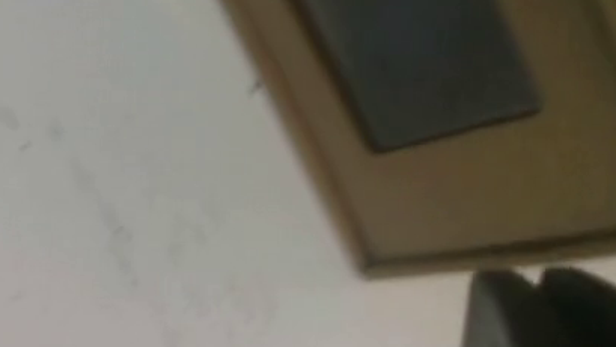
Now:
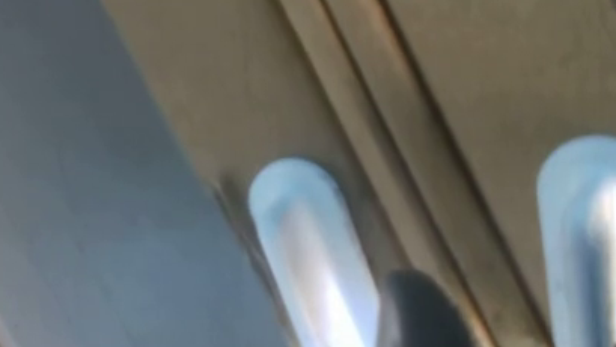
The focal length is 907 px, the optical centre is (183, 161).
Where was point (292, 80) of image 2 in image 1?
out of view
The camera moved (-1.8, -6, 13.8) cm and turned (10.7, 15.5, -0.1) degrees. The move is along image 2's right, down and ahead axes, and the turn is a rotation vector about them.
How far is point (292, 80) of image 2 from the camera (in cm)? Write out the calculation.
Match in image 1: out of view, so can't triangulate
Depth ~ 13.2 cm
